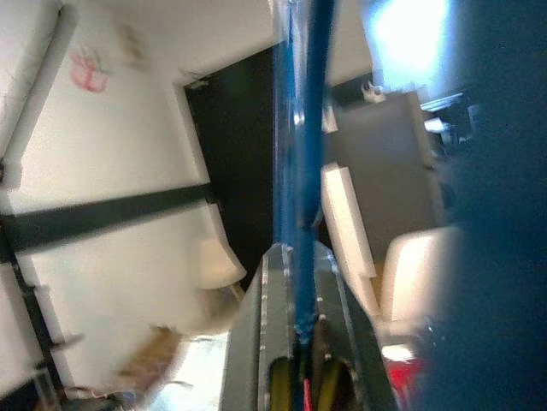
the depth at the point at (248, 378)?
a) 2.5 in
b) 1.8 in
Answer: a
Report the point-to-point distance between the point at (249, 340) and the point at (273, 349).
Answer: 0.2 in.
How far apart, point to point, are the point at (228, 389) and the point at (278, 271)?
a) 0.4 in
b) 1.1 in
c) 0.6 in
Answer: b
